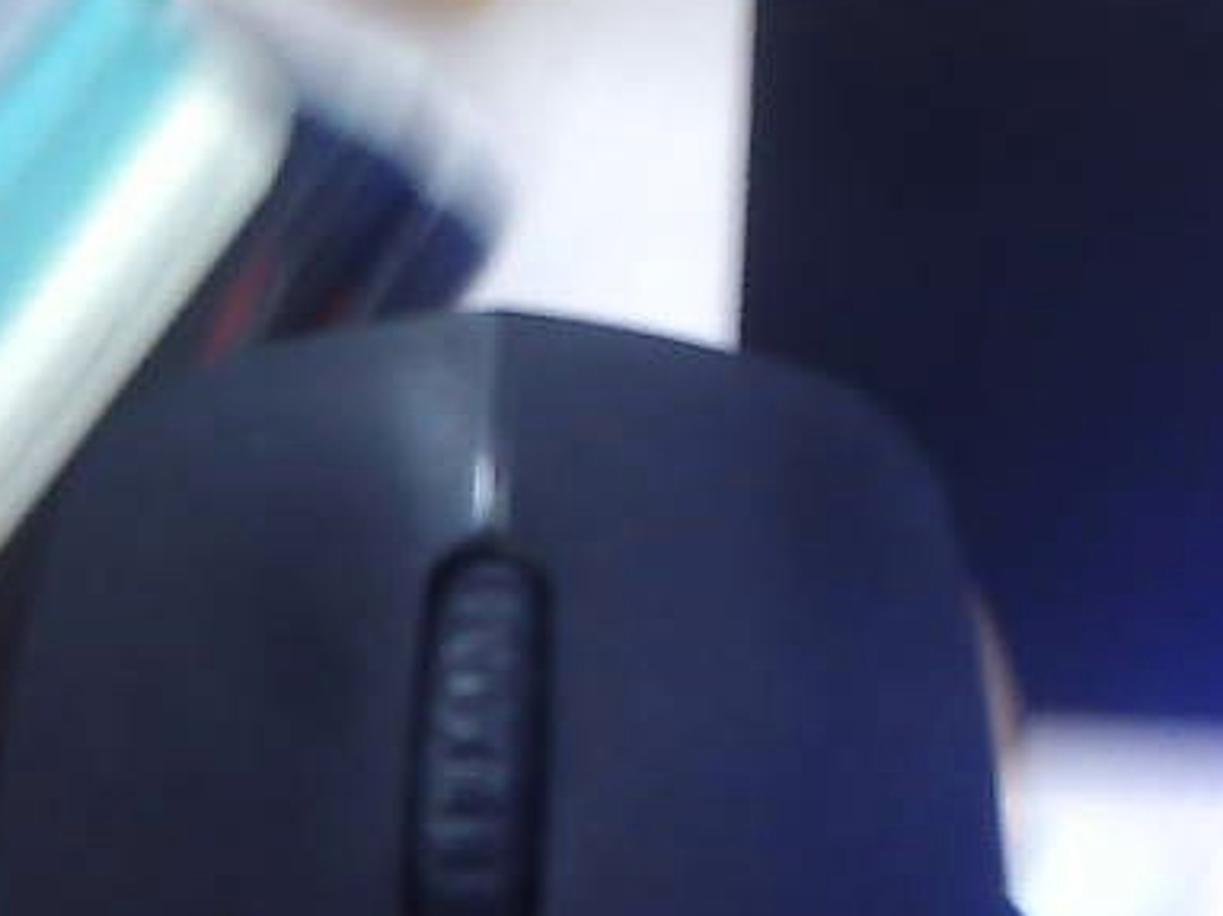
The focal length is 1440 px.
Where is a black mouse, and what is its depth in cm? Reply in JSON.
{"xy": [512, 700], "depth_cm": 7.5}
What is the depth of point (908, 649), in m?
0.083
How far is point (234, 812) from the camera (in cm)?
7.5
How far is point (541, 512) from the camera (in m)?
0.078
